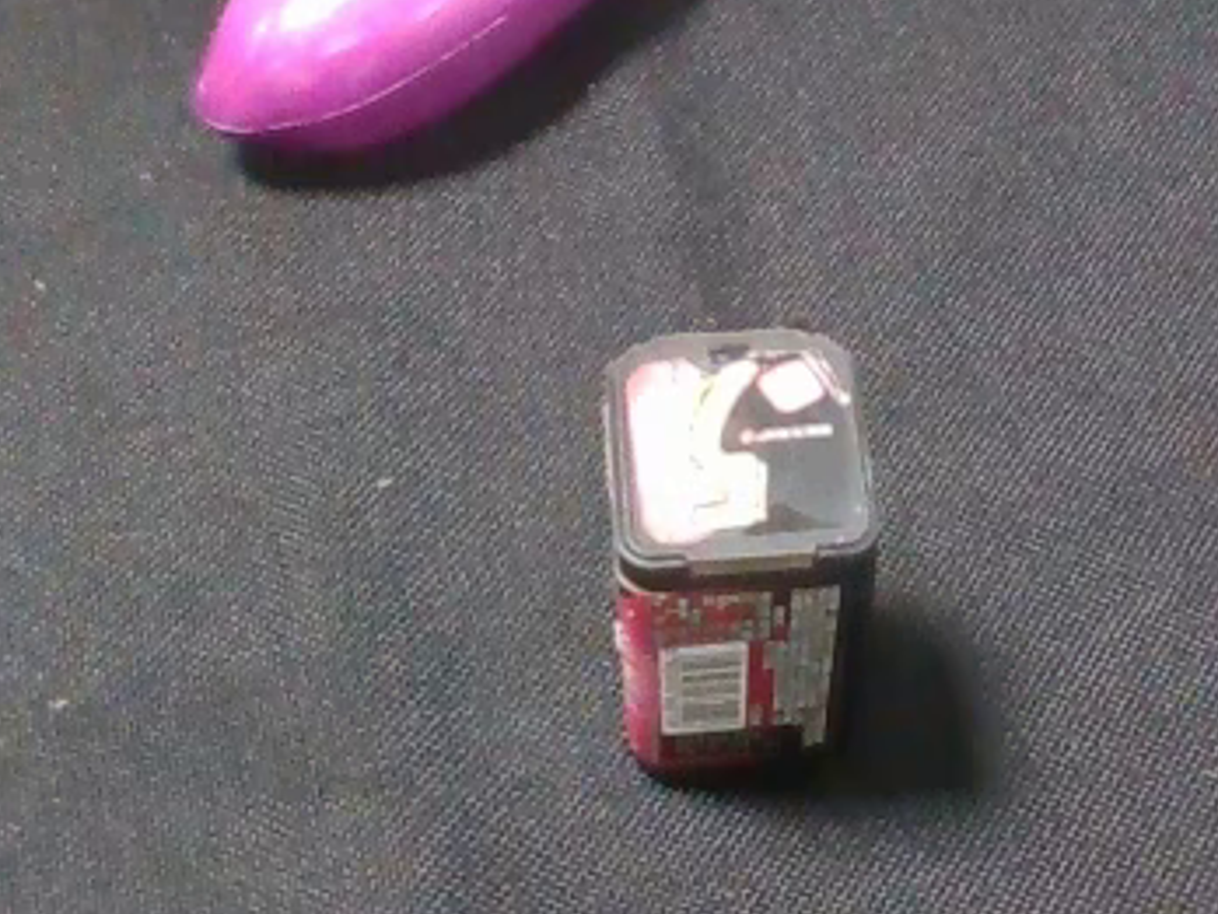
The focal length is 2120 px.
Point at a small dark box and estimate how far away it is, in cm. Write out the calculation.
Pixel: (747, 555)
Edges: (612, 559), (878, 543)
Apparent size = sqrt((878 - 612)^2 + (559 - 543)^2) = 266 px
Actual size: about 4.2 cm
Distance from the camera = focal length * actual size / apparent size = 2120 * 4.2 / 266 = 33.5 cm
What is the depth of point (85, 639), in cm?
41.2
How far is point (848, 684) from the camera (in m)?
0.376
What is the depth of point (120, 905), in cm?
38.3
